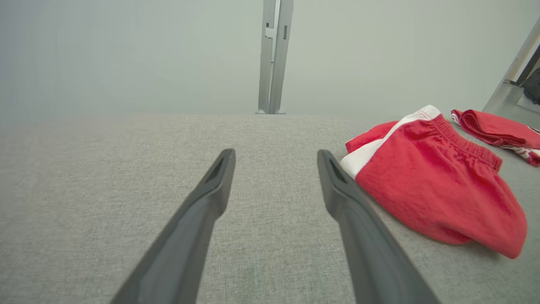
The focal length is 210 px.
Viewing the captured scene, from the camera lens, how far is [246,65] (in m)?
0.623

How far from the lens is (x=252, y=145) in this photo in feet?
0.951

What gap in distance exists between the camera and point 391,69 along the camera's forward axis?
0.701 m

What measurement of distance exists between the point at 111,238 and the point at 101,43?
0.589m

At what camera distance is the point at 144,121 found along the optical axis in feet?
1.087

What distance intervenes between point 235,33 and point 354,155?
0.499 m

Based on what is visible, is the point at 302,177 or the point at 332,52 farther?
the point at 332,52

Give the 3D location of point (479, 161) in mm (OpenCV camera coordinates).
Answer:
(232, 19, 217)

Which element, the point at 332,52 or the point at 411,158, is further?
the point at 332,52

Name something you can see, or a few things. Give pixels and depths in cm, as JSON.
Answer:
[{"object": "grey metal post", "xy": [274, 55], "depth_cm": 62.1}]

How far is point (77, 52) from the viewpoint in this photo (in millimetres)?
526

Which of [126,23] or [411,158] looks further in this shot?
[126,23]

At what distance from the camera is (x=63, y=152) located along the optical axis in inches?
9.90

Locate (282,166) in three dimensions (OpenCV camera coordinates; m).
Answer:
(0.015, 0.027, 0.254)

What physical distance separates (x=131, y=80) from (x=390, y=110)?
35.61 inches

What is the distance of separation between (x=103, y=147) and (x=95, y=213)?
0.379 feet

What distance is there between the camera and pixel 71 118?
330 millimetres

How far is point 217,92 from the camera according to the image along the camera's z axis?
653 mm
